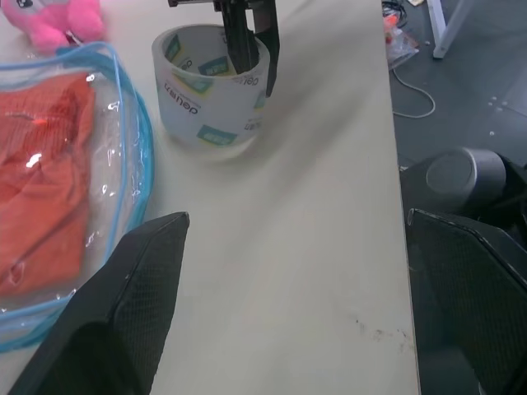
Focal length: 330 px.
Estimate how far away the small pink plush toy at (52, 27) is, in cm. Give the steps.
Physical span ~ 8.5 cm
Opposite edges: (16, 27), (103, 27)
Span in pixels = 103 - 16 = 87 px
Depth = focal length * physical span / span in pixels = 330 * 8.5 / 87 = 32.2 cm
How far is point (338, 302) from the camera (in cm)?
21.3
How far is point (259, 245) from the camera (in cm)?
23.3
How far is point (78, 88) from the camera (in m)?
0.28
